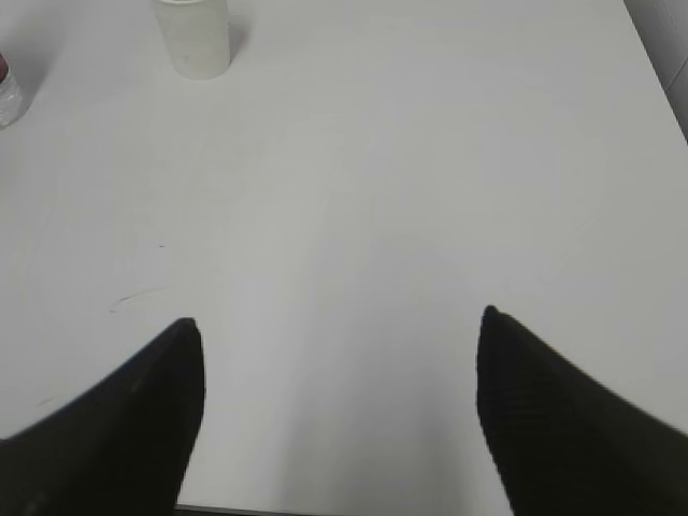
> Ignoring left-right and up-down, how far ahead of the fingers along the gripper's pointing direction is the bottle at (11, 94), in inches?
14.1 inches
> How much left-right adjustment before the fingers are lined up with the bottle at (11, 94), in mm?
267 millimetres left
